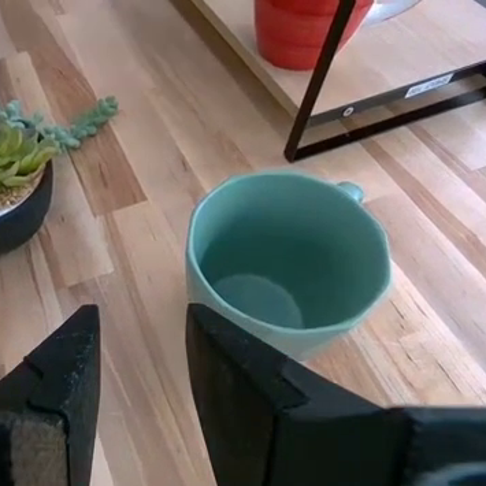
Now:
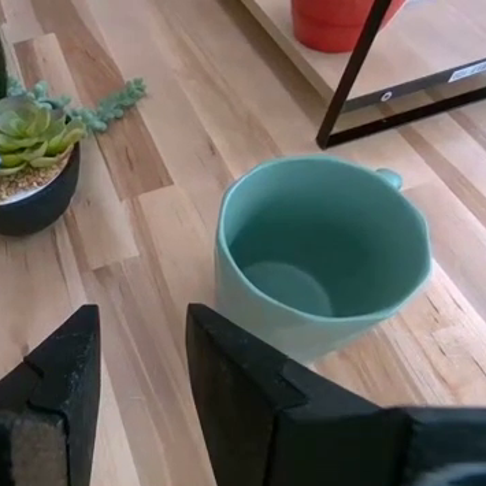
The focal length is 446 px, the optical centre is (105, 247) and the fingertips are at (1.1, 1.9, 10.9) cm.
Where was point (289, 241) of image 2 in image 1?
[259, 254]
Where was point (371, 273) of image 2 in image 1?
[338, 283]
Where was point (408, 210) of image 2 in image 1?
[369, 221]
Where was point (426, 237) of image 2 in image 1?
[386, 247]
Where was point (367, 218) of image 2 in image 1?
[331, 230]
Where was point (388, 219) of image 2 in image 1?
[350, 231]
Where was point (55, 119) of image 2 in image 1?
[27, 138]
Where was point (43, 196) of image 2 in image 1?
[16, 214]
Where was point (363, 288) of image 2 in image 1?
[331, 298]
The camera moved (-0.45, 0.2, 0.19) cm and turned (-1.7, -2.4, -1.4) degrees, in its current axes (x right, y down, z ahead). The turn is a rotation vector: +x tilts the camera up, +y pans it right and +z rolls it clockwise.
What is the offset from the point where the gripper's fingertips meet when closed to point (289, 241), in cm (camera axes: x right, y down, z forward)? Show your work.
Same point in image 1: (259, 254)
Lens distortion: small
Corrected for the turn = (259, 254) rotated by (1.7, 2.4, 1.4) degrees = (280, 245)
Shift in x = 280 - 289 = -9 px, too small to triangulate
Depth by eye ≈ 26.5 cm
Right of the camera = (x - centre x) × depth / focal length = (289 - 105) × 26.5 / 446 = 10.9 cm
Down from the camera = (y - centre y) × depth / focal length = (241 - 247) × 26.5 / 446 = -0.4 cm
From the fingertips = (right, down, depth) - fingertips = (10.9, -0.4, 26.5) - (1.1, 1.9, 10.9) = (9.8, -2.3, 15.6) cm
Would the fingertips close on that exact spot? no
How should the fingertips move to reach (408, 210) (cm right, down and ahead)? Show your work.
Same point in image 1: (369, 221)
Lens distortion: small, but the shift is too small to rely on once the turn is undone
Depth by eye ≈ 19.5 cm
Right of the camera ≈ 13.4 cm
Down from the camera ≈ -1.6 cm
From the fingertips = (right, down, depth) - fingertips = (13.4, -1.6, 19.5) - (1.1, 1.9, 10.9) = (12.3, -3.5, 8.6) cm
Would the fingertips close on that exact spot? no
